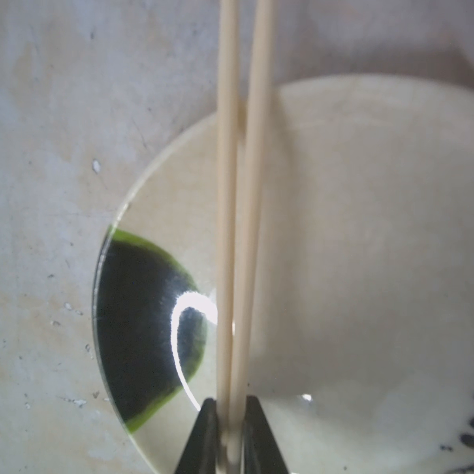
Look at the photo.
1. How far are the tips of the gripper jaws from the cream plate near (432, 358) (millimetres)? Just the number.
65
